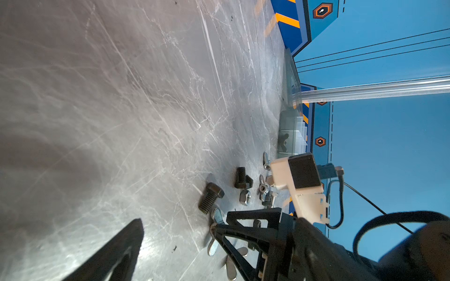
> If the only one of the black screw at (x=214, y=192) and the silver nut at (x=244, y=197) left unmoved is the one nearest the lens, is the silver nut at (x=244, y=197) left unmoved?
no
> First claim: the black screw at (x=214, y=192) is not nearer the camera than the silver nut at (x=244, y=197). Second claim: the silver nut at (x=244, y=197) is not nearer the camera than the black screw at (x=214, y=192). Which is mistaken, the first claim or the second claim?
the first claim
